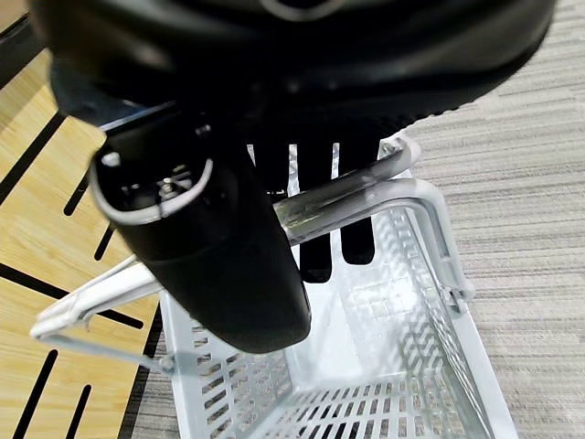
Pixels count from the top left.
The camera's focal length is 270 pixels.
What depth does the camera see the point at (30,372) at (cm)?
39.8
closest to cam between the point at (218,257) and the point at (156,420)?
point at (218,257)
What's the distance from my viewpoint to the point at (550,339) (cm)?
47.8
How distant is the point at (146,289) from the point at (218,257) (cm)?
9.3
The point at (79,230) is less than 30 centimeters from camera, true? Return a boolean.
false
